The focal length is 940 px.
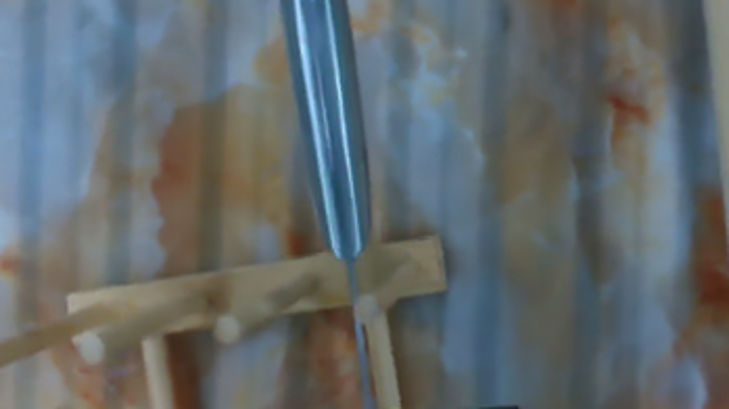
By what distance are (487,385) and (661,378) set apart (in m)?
0.069

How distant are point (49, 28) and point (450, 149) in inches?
7.04

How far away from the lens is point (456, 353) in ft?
1.257

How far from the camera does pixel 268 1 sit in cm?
39.3

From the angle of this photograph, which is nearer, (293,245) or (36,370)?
(293,245)

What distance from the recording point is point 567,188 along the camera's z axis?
372 mm

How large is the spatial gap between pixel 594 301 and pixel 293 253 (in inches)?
4.90

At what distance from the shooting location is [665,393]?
366mm

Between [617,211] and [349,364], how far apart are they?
4.92 inches

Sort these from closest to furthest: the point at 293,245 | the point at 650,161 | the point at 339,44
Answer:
the point at 339,44, the point at 650,161, the point at 293,245

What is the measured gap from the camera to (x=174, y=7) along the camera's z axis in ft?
1.320

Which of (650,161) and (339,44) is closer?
(339,44)

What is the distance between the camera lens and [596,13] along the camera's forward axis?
1.202 ft

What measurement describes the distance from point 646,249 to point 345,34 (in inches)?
6.09

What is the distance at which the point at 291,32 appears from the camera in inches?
11.62

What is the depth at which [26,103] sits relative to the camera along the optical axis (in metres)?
0.418

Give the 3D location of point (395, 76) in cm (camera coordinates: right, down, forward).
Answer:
(1.3, -5.2, 38.4)

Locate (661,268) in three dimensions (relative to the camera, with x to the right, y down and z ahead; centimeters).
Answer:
(11.7, 2.5, 36.5)

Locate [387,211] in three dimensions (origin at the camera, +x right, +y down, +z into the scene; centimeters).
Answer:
(0.9, 0.3, 38.7)

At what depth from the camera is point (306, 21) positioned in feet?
0.961

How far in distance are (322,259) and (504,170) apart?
0.269ft

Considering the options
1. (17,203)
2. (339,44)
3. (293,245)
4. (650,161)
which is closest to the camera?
(339,44)

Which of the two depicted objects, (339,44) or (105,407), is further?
(105,407)
